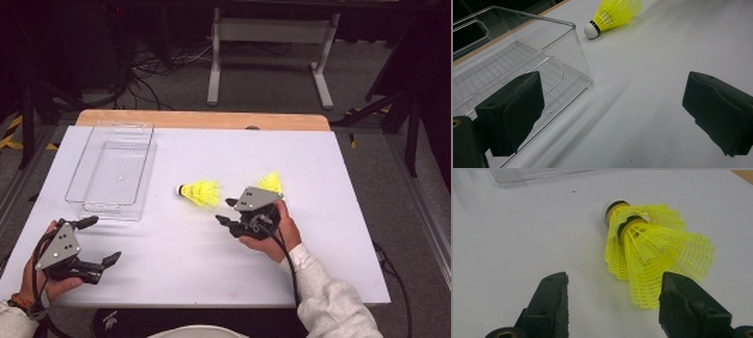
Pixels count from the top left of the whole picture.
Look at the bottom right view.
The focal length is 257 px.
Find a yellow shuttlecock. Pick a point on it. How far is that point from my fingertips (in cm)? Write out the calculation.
Where the fingertips would meet: at (612, 290), depth ~ 11.2 cm
Yellow shuttlecock: at (649, 249), depth ~ 19.1 cm
Ahead = object depth - fingertip depth = 19.1 - 11.2 = 7.9 cm
Right of the fingertips ~ 3.4 cm
Down from the fingertips ~ -2.6 cm
Total distance = sqrt(ahead**2 + right**2 + down**2) = sqrt(7.9**2 + 3.4**2 + (-2.6)**2) = 9.0 cm
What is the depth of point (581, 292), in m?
0.193
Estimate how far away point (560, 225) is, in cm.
23.6
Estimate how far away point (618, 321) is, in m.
0.183
